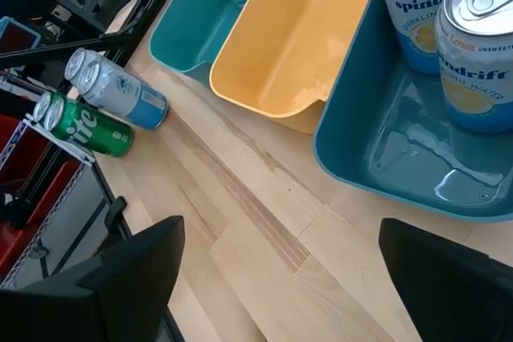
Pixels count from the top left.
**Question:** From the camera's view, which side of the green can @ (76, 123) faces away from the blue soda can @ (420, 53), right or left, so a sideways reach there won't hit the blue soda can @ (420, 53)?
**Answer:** left

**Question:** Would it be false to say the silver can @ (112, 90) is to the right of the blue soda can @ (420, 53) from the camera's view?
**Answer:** yes

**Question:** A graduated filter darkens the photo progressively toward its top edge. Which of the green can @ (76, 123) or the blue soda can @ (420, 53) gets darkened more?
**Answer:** the blue soda can

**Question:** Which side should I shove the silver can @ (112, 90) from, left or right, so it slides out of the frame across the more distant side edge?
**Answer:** left

